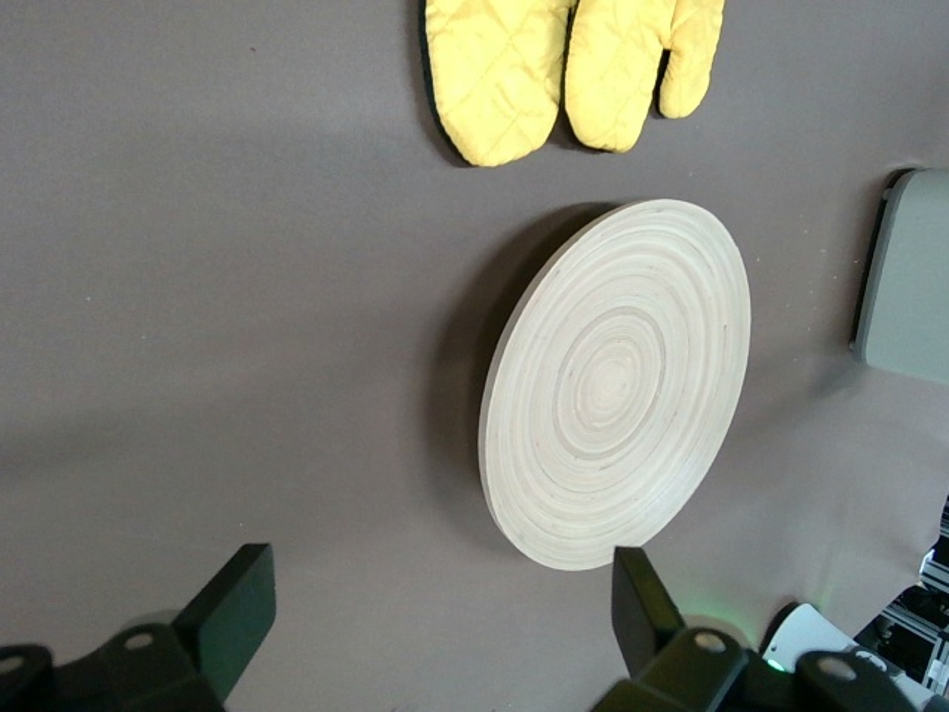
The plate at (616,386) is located 33.2 cm from the end effector's fingertips.
